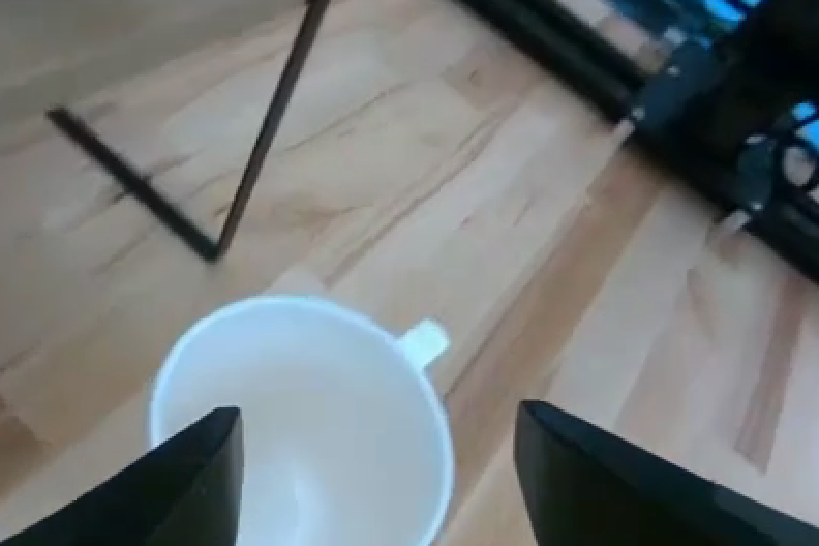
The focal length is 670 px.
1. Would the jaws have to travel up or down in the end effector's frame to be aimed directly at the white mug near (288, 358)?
down
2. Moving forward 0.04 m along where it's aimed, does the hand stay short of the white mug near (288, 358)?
yes
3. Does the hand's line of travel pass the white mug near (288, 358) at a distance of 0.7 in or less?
no
